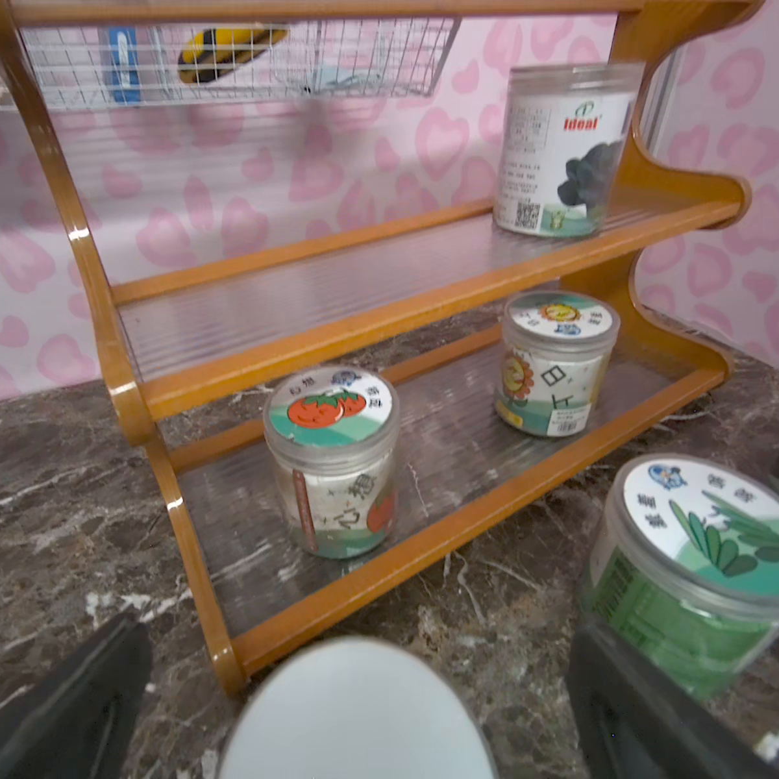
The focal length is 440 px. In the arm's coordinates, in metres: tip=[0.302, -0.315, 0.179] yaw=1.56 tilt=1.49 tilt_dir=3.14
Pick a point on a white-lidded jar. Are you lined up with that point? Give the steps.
White-lidded jar: pixel (356, 708)
Where the gripper would land, going straight down: (364, 770)
Offset right in the image ≈ -0.002 m
Offset up in the image ≈ 0.016 m
Image right, in the arm's axes = (cos(yaw), sin(yaw)) = (cos(1.56), sin(1.56)) = (0.011, 1.000)
Image up, in the arm's axes = (-sin(yaw), cos(yaw)) = (-1.000, 0.011)
Move = offset right × image right + offset up × image up = -0.002 × (0.011, 1.000) + 0.016 × (-1.000, 0.011) = (-0.016, -0.002) m
New position = tip + move = (0.302, -0.315) + (-0.016, -0.002) = (0.286, -0.317) m
Distance to move = √((-0.016)² + (-0.002)²) = 0.016 m
Lined up (within 0.02 m)? 0.016 < 0.02, so yes
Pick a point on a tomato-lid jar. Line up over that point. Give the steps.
Tomato-lid jar: pixel (331, 465)
Where the gripper would land, going straight down: (364, 770)
Offset right in the image ≈ -0.015 m
Offset up in the image ≈ 0.127 m
Image right, in the arm's axes = (cos(yaw), sin(yaw)) = (cos(1.56), sin(1.56)) = (0.011, 1.000)
Image up, in the arm's axes = (-sin(yaw), cos(yaw)) = (-1.000, 0.011)
Move = offset right × image right + offset up × image up = -0.015 × (0.011, 1.000) + 0.127 × (-1.000, 0.011) = (-0.127, -0.014) m
New position = tip + move = (0.302, -0.315) + (-0.127, -0.014) = (0.175, -0.329) m
Distance to move = √((-0.127)² + (-0.014)²) = 0.128 m
Lined up before the move (within 0.02 m)? 0.128 ≥ 0.02, so no
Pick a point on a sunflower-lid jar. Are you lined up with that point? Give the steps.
Sunflower-lid jar: pixel (554, 364)
Where the gripper would land, going straight down: (364, 770)
Offset right in the image ≈ 0.147 m
Offset up in the image ≈ 0.235 m
Image right, in the arm's axes = (cos(yaw), sin(yaw)) = (cos(1.56), sin(1.56)) = (0.011, 1.000)
Image up, in the arm's axes = (-sin(yaw), cos(yaw)) = (-1.000, 0.011)
Move = offset right × image right + offset up × image up = 0.147 × (0.011, 1.000) + 0.235 × (-1.000, 0.011) = (-0.233, 0.150) m
New position = tip + move = (0.302, -0.315) + (-0.233, 0.150) = (0.069, -0.165) m
Distance to move = √((-0.233)² + 0.150²) = 0.277 m
Lined up (within 0.02 m)? 0.277 ≥ 0.02, so no
